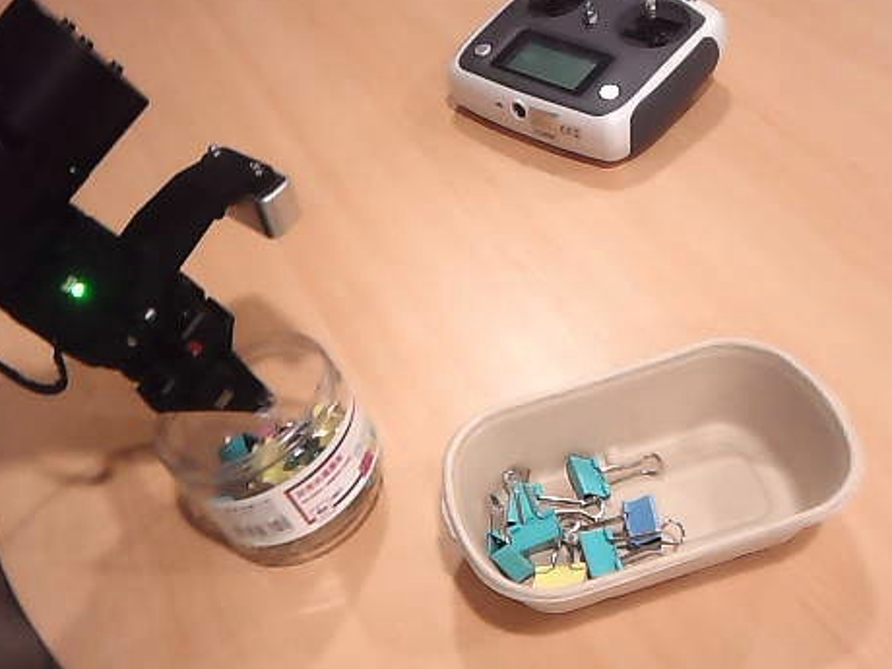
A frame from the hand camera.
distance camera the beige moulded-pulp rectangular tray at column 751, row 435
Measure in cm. approx. 46.5 centimeters
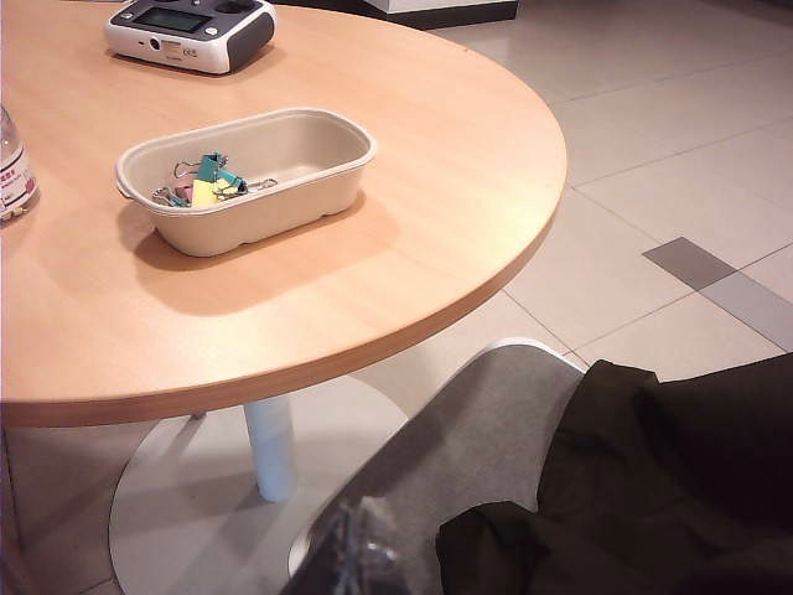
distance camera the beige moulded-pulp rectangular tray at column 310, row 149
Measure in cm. approx. 50.2 centimeters
